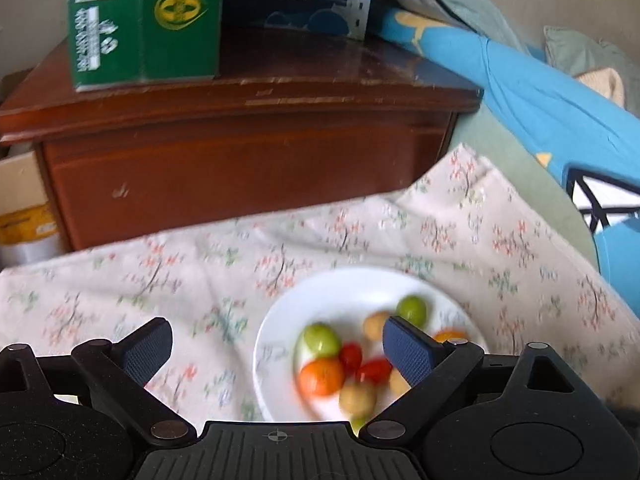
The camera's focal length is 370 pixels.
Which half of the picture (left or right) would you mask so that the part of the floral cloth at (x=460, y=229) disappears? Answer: right
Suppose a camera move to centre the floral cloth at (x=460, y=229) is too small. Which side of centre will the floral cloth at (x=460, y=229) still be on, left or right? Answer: right
